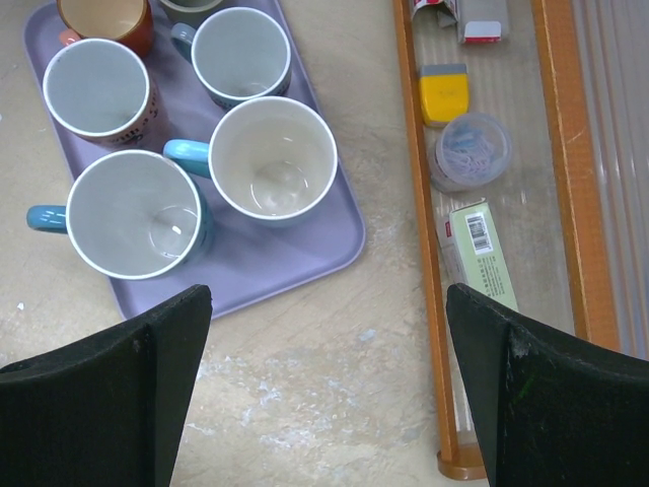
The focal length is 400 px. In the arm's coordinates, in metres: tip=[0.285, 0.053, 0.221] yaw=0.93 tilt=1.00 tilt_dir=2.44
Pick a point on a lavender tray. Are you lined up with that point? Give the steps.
Lavender tray: pixel (254, 263)
Going straight down, the gripper lands at: (308, 291)
Gap right in the picture ~ -0.048 m
Gap up in the picture ~ 0.026 m
Picture right, in the arm's axes = (cos(yaw), sin(yaw)) = (cos(0.93), sin(0.93)) = (0.598, 0.802)
Picture up, in the arm's axes = (-sin(yaw), cos(yaw)) = (-0.802, 0.598)
Move = gap right * picture right + gap up * picture up = -0.048 * (0.598, 0.802) + 0.026 * (-0.802, 0.598) = (-0.050, -0.023) m
Target = tip + move = (0.285, 0.053) + (-0.050, -0.023) = (0.235, 0.030) m
Length of the move = sqrt((-0.050)**2 + (-0.023)**2) = 0.055 m
Lined up (within 0.02 m)? 0.055 >= 0.02, so no
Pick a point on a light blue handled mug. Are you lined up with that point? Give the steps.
Light blue handled mug: pixel (237, 51)
Going straight down, the gripper lands at: (308, 291)
Gap right in the picture ~ -0.057 m
Gap up in the picture ~ 0.185 m
Picture right, in the arm's axes = (cos(yaw), sin(yaw)) = (cos(0.93), sin(0.93)) = (0.598, 0.802)
Picture up, in the arm's axes = (-sin(yaw), cos(yaw)) = (-0.802, 0.598)
Move = gap right * picture right + gap up * picture up = -0.057 * (0.598, 0.802) + 0.185 * (-0.802, 0.598) = (-0.182, 0.065) m
Target = tip + move = (0.285, 0.053) + (-0.182, 0.065) = (0.103, 0.118) m
Length of the move = sqrt((-0.182)**2 + 0.065**2) = 0.193 m
Lined up (within 0.02 m)? 0.193 >= 0.02, so no
